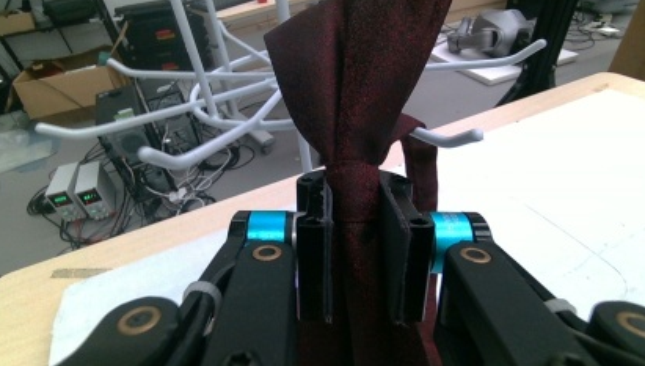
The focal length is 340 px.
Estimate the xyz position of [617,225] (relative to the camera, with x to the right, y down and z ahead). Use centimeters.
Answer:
(29.2, 4.2, 33.7)

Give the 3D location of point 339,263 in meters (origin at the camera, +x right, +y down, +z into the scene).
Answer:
(0.005, 0.022, 0.093)

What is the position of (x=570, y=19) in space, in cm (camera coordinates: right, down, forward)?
(93.4, -61.5, 128.5)

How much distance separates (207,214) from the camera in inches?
16.28

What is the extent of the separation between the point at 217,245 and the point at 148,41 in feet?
7.880

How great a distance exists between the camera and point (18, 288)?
0.345 m

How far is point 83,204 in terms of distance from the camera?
1464mm

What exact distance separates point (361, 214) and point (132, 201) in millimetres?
1645

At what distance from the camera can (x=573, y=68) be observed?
2.312 meters

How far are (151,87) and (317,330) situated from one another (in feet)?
5.540

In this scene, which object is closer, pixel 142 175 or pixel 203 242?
pixel 203 242

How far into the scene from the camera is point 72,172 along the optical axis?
61.51 inches

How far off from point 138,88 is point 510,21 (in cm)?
217.5

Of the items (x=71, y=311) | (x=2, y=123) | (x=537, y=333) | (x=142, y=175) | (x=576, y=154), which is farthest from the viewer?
(x=2, y=123)

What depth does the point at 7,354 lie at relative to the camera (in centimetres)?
28.8

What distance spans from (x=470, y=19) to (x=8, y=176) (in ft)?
10.392

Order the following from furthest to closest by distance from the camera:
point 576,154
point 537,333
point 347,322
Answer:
point 576,154
point 347,322
point 537,333

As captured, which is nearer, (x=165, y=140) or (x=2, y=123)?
(x=165, y=140)

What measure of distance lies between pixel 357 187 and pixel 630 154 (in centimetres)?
49.2

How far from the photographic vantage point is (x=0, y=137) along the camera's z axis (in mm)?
2172

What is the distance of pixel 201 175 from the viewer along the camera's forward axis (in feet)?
5.426

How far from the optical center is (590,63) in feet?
7.660
